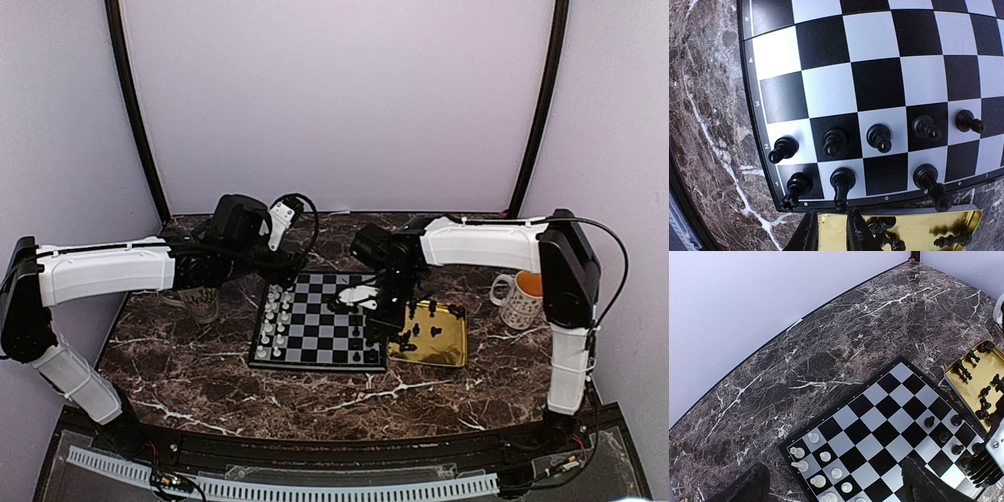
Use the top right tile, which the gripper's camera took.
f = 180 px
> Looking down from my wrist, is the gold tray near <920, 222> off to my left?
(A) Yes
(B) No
B
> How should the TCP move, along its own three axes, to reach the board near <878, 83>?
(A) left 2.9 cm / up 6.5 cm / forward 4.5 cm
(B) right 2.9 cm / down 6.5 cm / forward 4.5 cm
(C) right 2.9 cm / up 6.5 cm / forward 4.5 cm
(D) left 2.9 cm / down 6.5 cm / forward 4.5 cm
C
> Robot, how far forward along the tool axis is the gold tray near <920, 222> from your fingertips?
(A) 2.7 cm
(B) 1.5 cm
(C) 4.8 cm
A
